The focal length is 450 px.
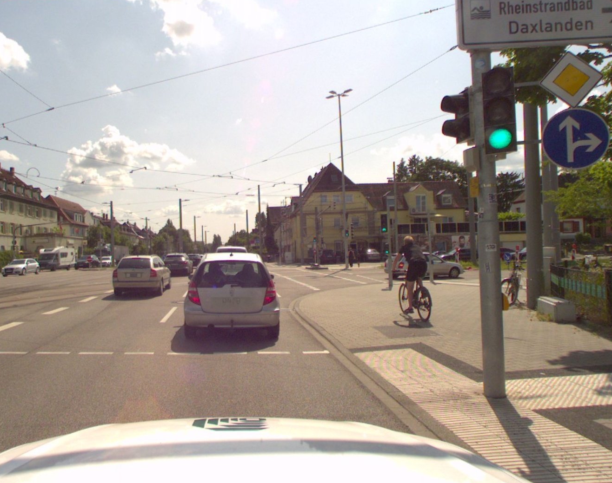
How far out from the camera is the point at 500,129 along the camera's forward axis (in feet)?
15.8

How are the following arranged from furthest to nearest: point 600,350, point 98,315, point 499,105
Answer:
point 98,315, point 600,350, point 499,105

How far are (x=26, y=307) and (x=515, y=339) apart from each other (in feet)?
39.5

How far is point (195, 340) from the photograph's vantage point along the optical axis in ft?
25.2

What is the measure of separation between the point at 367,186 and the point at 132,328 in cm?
5494

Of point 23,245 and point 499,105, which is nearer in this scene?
point 499,105

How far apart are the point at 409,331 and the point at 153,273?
9041mm

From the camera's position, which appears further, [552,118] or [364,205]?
[364,205]

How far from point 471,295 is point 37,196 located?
7203cm

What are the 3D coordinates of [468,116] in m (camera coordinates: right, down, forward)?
(1.64, -1.30, 5.20)

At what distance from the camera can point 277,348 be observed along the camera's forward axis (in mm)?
7421

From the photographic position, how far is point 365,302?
13783 millimetres

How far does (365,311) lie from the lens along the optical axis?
1157 cm

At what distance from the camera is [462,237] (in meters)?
55.7

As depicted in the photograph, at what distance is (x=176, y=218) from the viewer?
2271 inches

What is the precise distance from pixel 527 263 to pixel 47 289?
61.0 feet

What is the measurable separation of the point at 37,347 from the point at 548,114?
305 inches

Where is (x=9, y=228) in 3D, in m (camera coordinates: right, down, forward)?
(-40.98, -1.82, 56.01)

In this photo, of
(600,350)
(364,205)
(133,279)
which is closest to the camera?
(600,350)

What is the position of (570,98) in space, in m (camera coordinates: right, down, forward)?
(2.51, -1.38, 5.01)

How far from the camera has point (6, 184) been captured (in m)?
58.0

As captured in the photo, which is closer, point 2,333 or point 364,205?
point 2,333

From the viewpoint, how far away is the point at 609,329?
26.3ft
